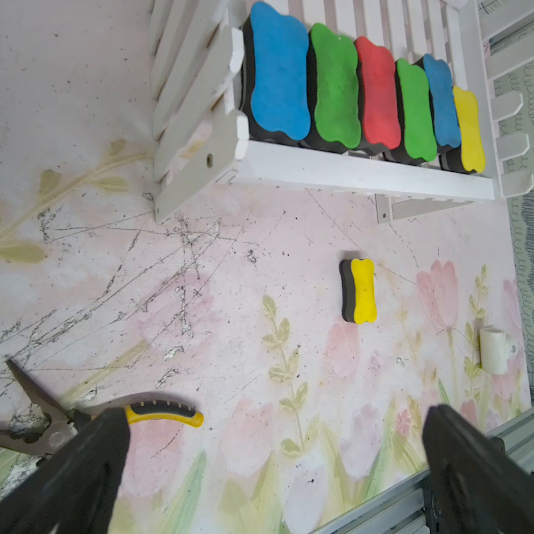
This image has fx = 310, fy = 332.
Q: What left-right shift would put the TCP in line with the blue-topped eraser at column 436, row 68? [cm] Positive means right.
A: +13.2
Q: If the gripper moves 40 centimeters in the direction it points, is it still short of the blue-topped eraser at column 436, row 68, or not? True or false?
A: False.
